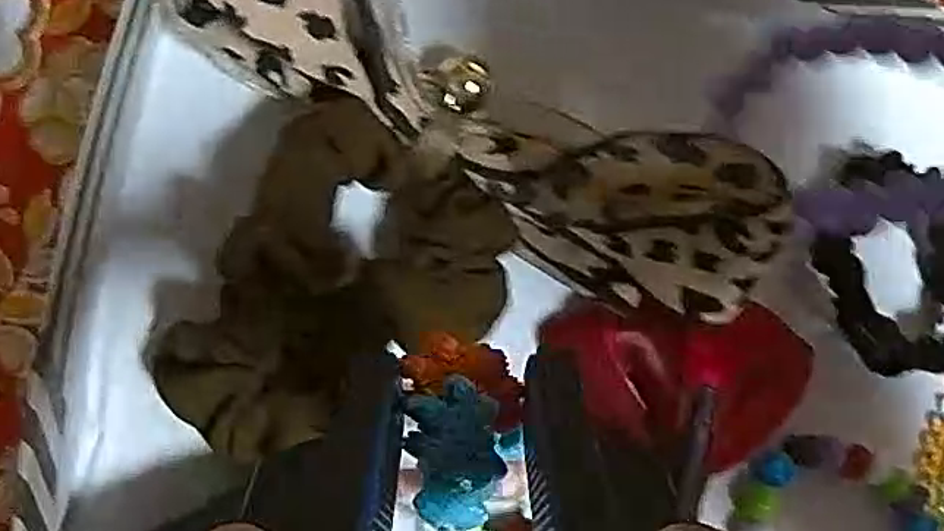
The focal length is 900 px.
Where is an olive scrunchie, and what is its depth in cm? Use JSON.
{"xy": [249, 379], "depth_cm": 16.1}
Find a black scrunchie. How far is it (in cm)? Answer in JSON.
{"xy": [943, 260], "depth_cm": 23.6}
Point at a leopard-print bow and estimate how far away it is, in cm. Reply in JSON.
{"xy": [673, 220], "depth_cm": 16.9}
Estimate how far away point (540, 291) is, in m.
0.203
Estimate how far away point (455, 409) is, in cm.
12.9
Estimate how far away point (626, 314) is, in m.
0.194
